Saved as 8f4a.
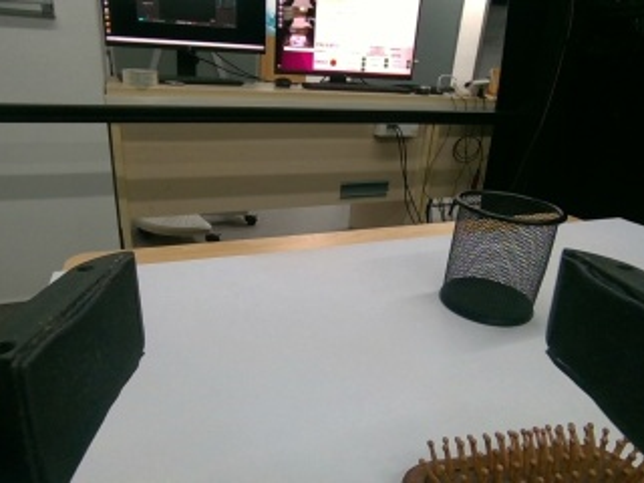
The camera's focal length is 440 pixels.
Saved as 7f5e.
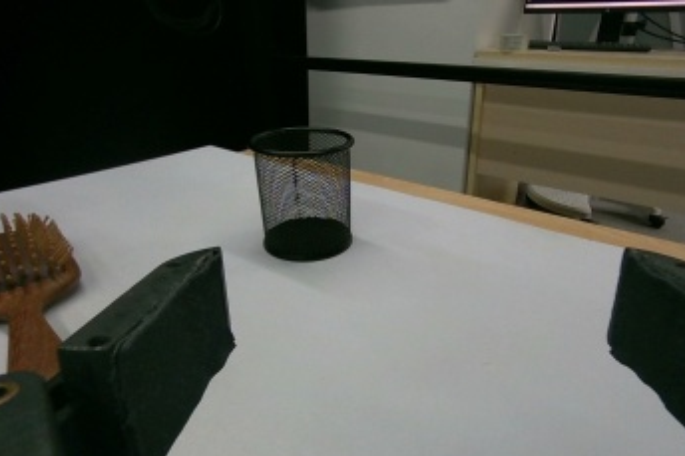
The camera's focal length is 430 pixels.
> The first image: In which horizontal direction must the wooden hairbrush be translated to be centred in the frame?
left
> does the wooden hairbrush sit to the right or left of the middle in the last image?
left
